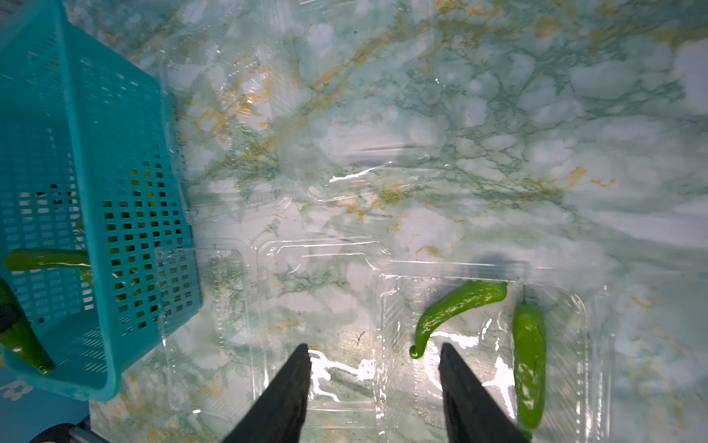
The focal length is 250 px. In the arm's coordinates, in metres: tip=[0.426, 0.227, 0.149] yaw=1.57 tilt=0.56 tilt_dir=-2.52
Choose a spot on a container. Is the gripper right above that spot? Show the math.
Container: pixel (590, 338)
Where the gripper would land: (417, 276)
Gap right in the image ≈ 0.125 m
Gap up in the image ≈ -0.033 m
Image right, in the arm's axes = (cos(yaw), sin(yaw)) = (cos(1.57), sin(1.57)) = (0.001, 1.000)
Image up, in the arm's axes = (-sin(yaw), cos(yaw)) = (-1.000, 0.001)
Move = gap right × image right + gap up × image up = 0.125 × (0.001, 1.000) + (-0.033) × (-1.000, 0.001) = (0.033, 0.125) m
Target = tip + move = (0.426, 0.227) + (0.033, 0.125) = (0.459, 0.352) m
Distance to move = √(0.033² + 0.125²) = 0.129 m
Lined up (within 0.02 m)? 0.129 ≥ 0.02, so no
